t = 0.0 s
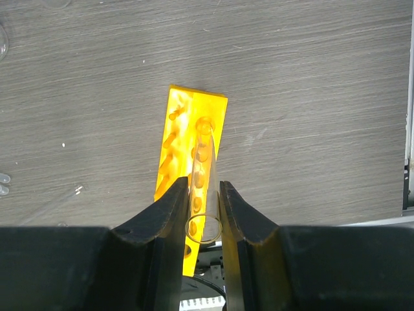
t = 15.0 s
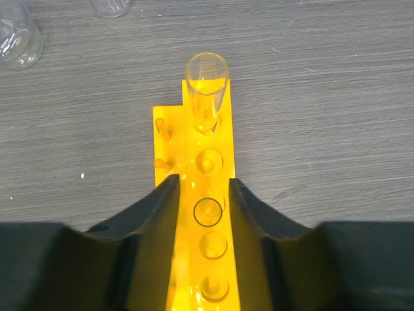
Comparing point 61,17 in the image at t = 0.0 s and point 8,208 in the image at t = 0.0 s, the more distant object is point 8,208 in the image at t = 0.0 s.
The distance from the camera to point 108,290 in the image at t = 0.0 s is 42 mm.
